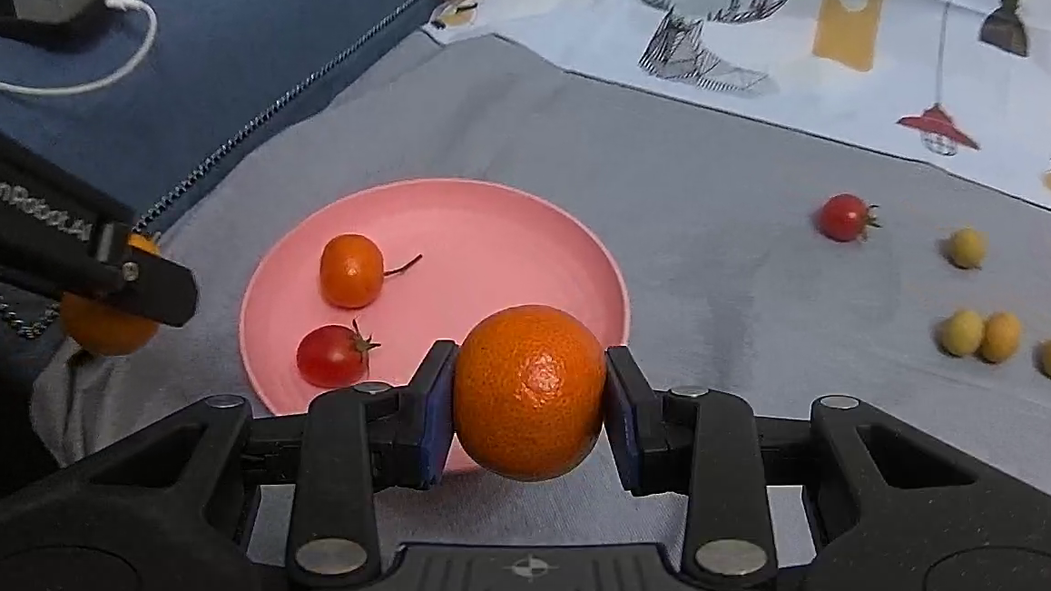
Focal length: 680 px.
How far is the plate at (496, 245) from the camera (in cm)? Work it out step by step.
True span ≈ 20.1 cm
Opposite edges: (239, 320), (602, 244)
Span in the image = √((602 − 239)² + (320 − 244)²) = 371 px
Distance = focal length × true span ÷ span in the image = 680 × 20.1 ÷ 371 = 36.8 cm
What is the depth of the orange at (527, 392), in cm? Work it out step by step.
True span ≈ 3.4 cm
Opposite edges: (519, 480), (536, 305)
Span in the image = √((536 − 519)² + (480 − 305)²) = 176 px
Distance = focal length × true span ÷ span in the image = 680 × 3.4 ÷ 176 = 13.1 cm
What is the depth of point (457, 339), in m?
0.348
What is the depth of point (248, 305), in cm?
33.0
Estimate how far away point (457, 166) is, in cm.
46.9
